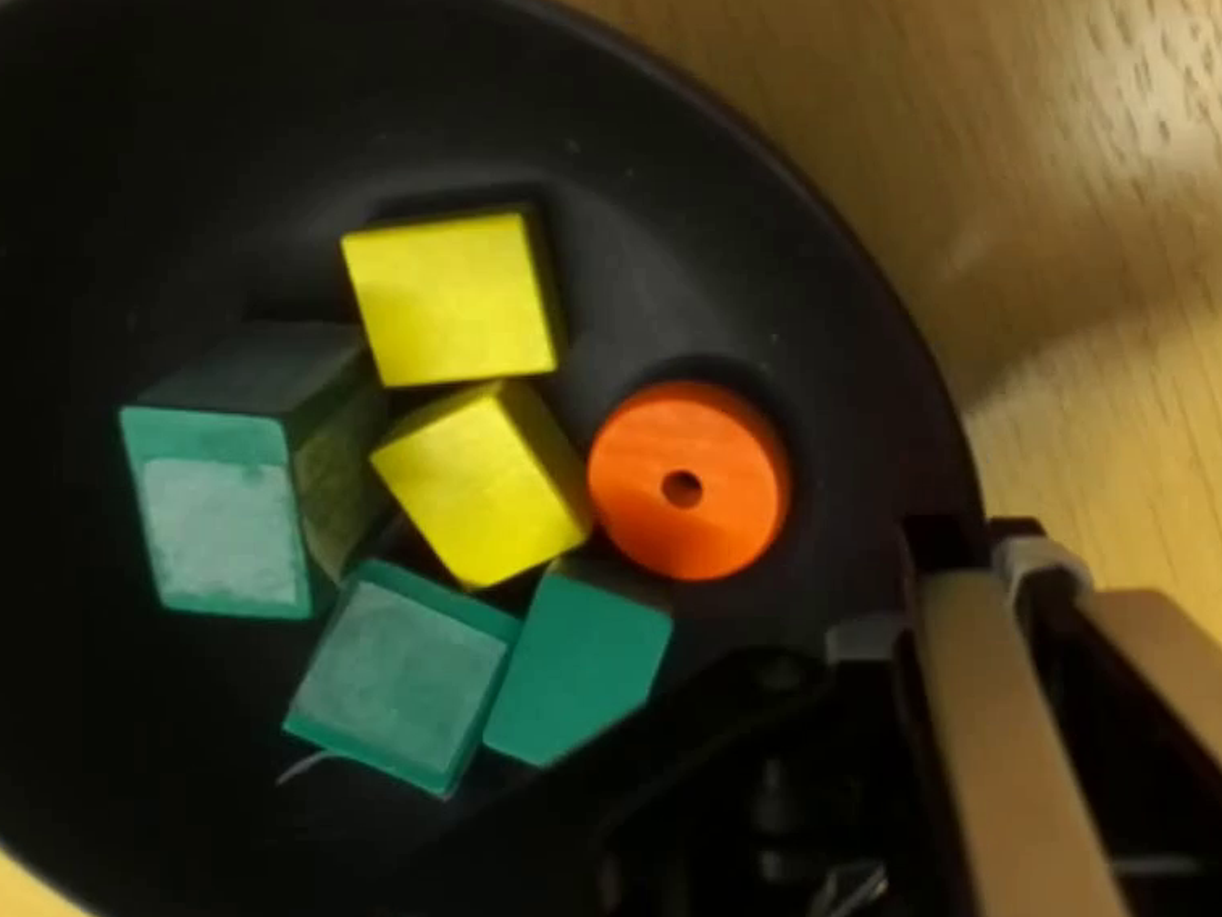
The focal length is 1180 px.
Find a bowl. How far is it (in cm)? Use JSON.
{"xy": [92, 152], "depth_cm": 17.4}
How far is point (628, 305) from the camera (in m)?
0.206
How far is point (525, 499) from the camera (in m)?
0.209
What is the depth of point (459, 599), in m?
0.218
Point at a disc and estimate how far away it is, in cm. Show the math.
Location: (690, 533)
Edges: (667, 382), (709, 580)
Size in pixels = sqrt((709 - 667)^2 + (580 - 382)^2) = 202 px
Real size ≈ 3.8 cm
Depth = focal length * real size / size in pixels = 1180 * 3.8 / 202 = 22.2 cm
